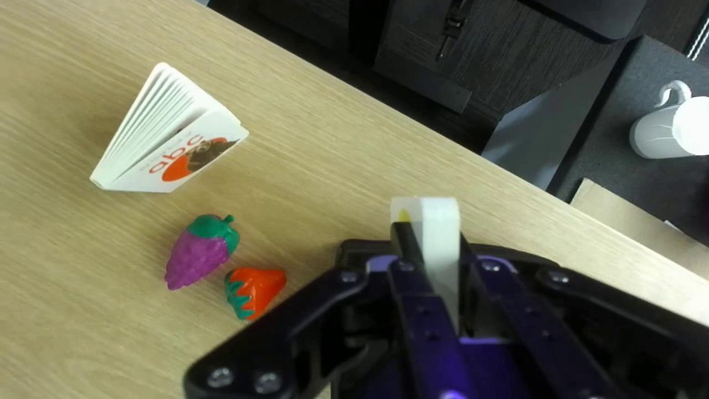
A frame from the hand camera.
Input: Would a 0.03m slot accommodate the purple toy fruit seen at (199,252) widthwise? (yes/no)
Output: no
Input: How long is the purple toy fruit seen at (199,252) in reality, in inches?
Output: Maybe 2.5in.
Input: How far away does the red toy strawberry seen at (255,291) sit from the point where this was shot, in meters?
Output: About 0.327m.
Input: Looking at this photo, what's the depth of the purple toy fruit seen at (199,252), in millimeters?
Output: Somewhere near 321mm.
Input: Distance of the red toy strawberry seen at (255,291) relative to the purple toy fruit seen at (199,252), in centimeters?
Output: Approximately 5.4cm.
